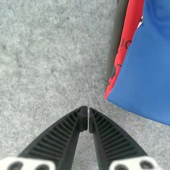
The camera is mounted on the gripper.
<question>Now determine: the spot at column 85, row 133 or the spot at column 146, row 73, which is farther from the camera? Reply in plain English.</question>
<answer>The spot at column 85, row 133 is deeper.</answer>
<question>Now determine: the spot at column 99, row 129 or the spot at column 47, row 81, which is farther from the camera? Reply in plain English.</question>
<answer>The spot at column 47, row 81 is deeper.</answer>
<question>Now determine: the spot at column 67, row 119 or the spot at column 24, row 100, which is farther from the camera? Reply in plain English.</question>
<answer>The spot at column 24, row 100 is deeper.</answer>
<question>More than 5 inches between the camera and the spot at column 60, row 100?</question>
<answer>Yep</answer>
